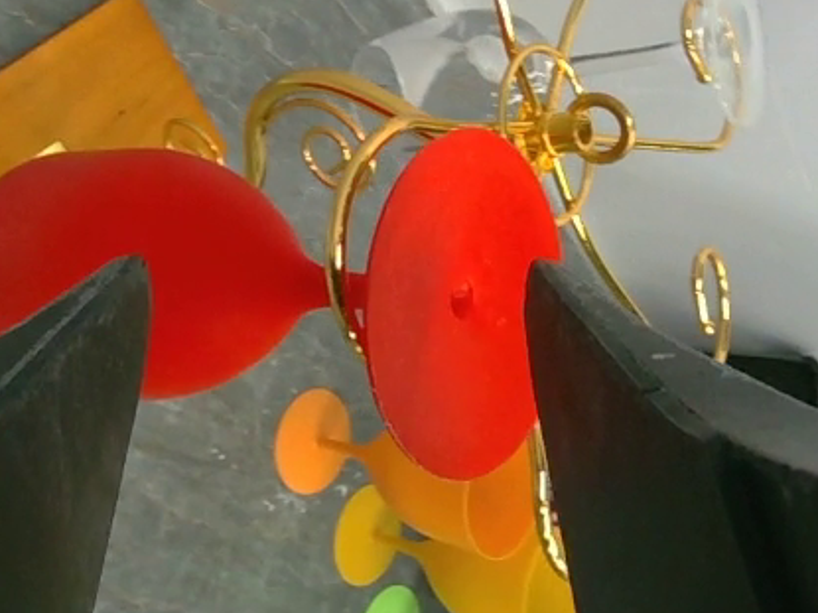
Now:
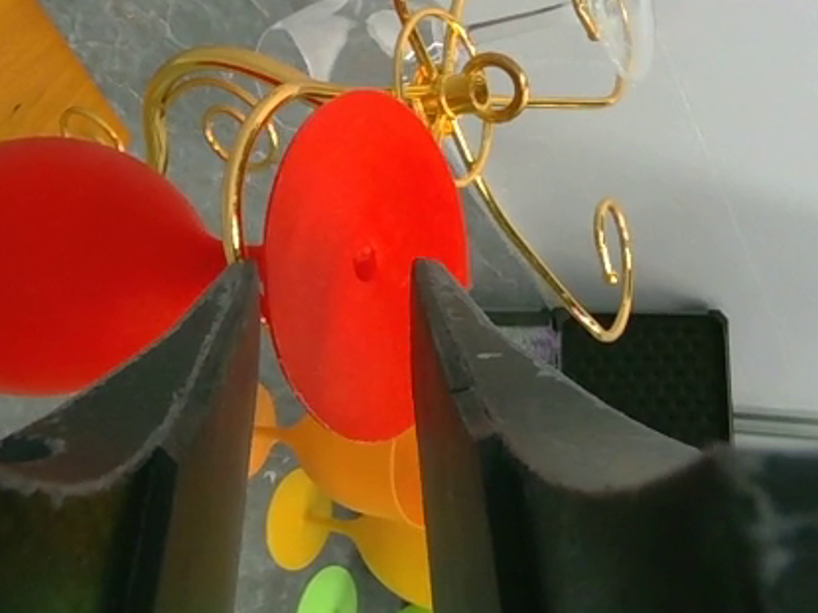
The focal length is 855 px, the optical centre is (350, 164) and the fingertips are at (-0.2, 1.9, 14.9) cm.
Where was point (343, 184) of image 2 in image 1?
[446, 220]
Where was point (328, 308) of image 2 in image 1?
[424, 341]
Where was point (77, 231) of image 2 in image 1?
[181, 251]
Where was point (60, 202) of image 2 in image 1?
[166, 221]
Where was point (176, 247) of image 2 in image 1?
[275, 265]
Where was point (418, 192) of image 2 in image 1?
[519, 232]
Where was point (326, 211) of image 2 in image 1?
[427, 246]
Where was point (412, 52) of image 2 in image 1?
[518, 87]
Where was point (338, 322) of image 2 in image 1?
[434, 355]
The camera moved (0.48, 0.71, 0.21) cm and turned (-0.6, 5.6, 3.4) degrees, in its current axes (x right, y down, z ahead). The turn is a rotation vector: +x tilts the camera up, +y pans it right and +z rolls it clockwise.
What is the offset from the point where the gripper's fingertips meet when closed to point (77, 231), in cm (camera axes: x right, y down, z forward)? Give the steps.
In image 1: (181, 251)
Lens distortion: small
Corrected for the turn = (181, 251) rotated by (0.6, -5.6, -3.4) degrees = (98, 257)
Disparity in y = 257 − 231 = 26 px
Pixels from centre = 257 − 164 = 93 px
Depth = (focal length × move down − pixels from centre × move ahead) / disparity = (855 × 0.71 − 93 × 0.21) / 26 = (607.05 − 19.53) / 26 = 587.52 / 26 = 22.6 cm
Right of the camera = (x − centre x) × depth / focal length = (77 − 350) × 22.6 / 855 = -7.2 cm
Down from the camera = (y − centre y) × depth / focal length = (231 − 164) × 22.6 / 855 = 1.8 cm
From the fingertips = (right, down, depth) − fingertips = (-7.2, 1.8, 22.6) − (-0.2, 1.9, 14.9) = (-7.0, -0.1, 7.7) cm
Between the fingers? no
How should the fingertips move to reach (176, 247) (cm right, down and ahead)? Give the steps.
In image 1: (275, 265)
Lens distortion: small
Corrected for the turn = (275, 265) rotated by (0.6, -5.6, -3.4) degrees = (196, 264)
Disparity in x = 196 − 176 = 20 px
Pixels from centre = 196 − 350 = -154 px
Depth = (focal length × move right − pixels from centre × move ahead) / disparity = (855 × 0.48 − (-154) × 0.21) / 20 = (410.4 − (-32.34)) / 20 = 442.74 / 20 = 22.1 cm
Right of the camera = (x − centre x) × depth / focal length = (176 − 350) × 22.1 / 855 = -4.5 cm
Down from the camera = (y − centre y) × depth / focal length = (247 − 164) × 22.1 / 855 = 2.1 cm
From the fingertips = (right, down, depth) − fingertips = (-4.5, 2.1, 22.1) − (-0.2, 1.9, 14.9) = (-4.3, 0.2, 7.2) cm
Between the fingers? no
